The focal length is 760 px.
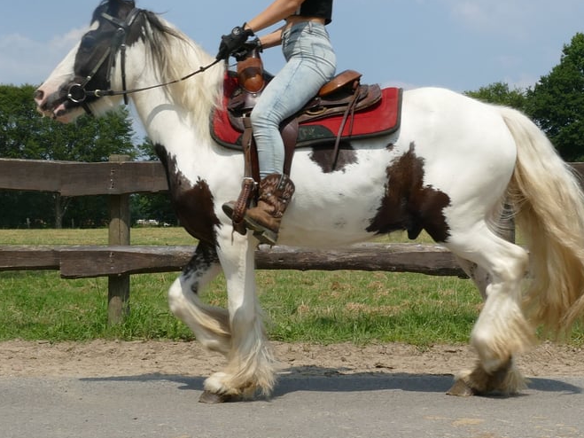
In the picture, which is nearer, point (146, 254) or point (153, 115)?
point (153, 115)

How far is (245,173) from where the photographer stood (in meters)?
4.88

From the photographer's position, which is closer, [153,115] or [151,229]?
[153,115]

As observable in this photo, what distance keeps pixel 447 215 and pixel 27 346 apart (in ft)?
13.9

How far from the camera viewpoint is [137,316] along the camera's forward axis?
7630 mm

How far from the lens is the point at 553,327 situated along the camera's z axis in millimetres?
5067

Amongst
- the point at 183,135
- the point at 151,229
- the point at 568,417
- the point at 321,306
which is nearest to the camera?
the point at 568,417

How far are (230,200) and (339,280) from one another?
8183 mm

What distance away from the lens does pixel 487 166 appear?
4861 mm

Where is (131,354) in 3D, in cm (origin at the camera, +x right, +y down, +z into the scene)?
(-141, 119, 677)

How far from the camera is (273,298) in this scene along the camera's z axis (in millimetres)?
9740

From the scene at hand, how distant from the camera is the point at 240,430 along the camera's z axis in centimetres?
418

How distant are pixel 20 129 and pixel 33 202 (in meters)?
5.84

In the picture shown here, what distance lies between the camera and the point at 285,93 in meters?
4.86

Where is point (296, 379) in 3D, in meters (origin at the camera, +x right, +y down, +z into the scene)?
(0.03, 1.18, 5.64)

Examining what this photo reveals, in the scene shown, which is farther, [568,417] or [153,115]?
[153,115]

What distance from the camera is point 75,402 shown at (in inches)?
194

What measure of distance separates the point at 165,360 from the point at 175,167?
2.15 meters

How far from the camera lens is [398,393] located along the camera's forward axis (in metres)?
5.09

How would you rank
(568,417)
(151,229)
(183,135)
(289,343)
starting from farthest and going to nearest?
(151,229)
(289,343)
(183,135)
(568,417)

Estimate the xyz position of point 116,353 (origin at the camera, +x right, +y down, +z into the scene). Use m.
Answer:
(-1.55, 1.19, 6.80)

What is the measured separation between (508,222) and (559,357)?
5.69 ft

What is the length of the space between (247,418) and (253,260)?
1074 mm
